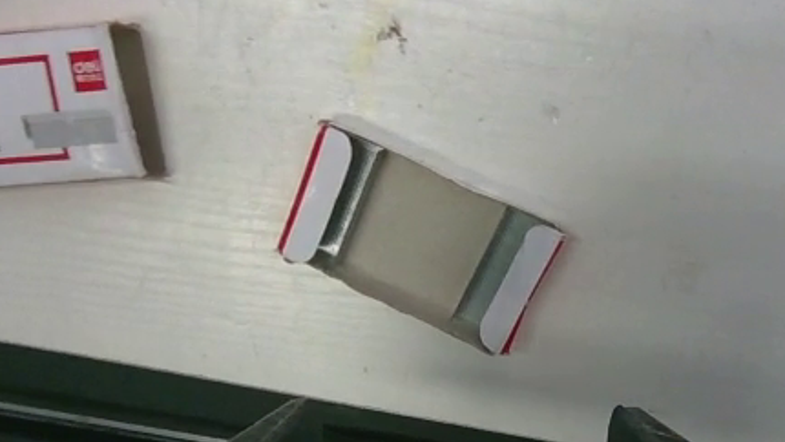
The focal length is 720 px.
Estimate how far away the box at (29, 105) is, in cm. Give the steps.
Physical size ≈ 3.9 cm
Edge pixels: (23, 31), (37, 184)
Size in the image = sqrt((37 - 23)^2 + (184 - 31)^2) = 154 px
Distance from the camera = focal length * physical size / size in the image = 720 * 3.9 / 154 = 18.2 cm
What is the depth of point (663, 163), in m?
0.187
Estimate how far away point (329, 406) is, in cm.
22.2
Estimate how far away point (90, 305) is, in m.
0.217
